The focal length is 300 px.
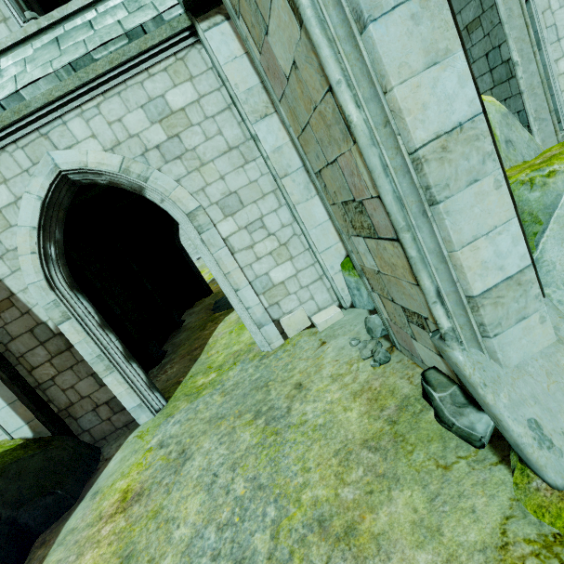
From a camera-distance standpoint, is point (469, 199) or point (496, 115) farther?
point (496, 115)

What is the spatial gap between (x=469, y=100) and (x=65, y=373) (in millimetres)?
7410

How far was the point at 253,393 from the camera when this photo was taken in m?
5.18

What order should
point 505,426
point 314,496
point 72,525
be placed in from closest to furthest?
point 505,426 < point 314,496 < point 72,525

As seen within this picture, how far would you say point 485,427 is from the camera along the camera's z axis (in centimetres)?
239

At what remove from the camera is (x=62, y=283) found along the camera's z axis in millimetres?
5714

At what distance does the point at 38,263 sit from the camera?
542 cm

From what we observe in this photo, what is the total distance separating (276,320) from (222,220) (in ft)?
7.59

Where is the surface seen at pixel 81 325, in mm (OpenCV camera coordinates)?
(-3807, 834, 5735)

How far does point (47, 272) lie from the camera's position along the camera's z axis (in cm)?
552

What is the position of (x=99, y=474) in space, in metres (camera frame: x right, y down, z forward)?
(-3.23, 3.43, 5.34)

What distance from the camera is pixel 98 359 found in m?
5.91

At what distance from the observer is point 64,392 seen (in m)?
6.04

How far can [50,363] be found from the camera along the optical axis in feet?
19.3

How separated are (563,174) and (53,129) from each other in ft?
23.1

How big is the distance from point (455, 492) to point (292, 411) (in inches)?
88.6

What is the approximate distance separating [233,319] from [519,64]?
9.40 meters

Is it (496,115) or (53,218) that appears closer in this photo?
(496,115)

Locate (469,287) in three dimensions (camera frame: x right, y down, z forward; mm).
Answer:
(1300, 39, 2026)

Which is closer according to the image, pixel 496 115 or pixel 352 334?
pixel 496 115

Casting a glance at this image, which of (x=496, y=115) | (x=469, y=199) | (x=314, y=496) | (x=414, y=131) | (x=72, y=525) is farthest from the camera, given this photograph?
(x=72, y=525)

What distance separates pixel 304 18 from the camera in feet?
5.73

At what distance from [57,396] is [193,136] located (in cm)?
574
